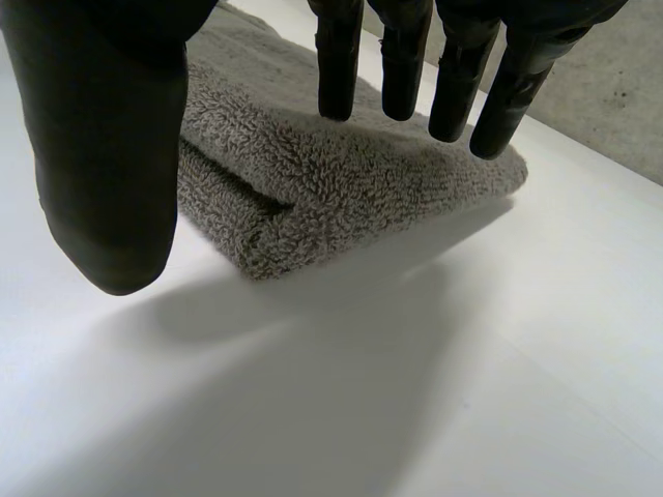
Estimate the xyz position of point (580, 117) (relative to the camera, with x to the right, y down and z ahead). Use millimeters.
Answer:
(366, -185, 586)

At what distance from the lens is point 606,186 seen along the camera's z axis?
466mm

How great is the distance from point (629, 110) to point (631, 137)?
0.119ft

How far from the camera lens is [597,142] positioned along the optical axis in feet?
1.906

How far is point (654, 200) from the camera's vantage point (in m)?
0.485

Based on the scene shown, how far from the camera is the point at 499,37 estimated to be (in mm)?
625

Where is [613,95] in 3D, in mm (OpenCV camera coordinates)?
(393, -205, 555)

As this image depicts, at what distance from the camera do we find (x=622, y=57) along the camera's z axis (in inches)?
21.19

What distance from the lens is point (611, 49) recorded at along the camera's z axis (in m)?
0.543

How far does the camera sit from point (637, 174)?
55.2 centimetres

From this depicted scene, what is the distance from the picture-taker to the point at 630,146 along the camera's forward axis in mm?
558

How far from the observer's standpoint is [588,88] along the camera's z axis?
1.872 feet

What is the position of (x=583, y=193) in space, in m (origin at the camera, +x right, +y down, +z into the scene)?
(0.270, -0.055, 0.427)
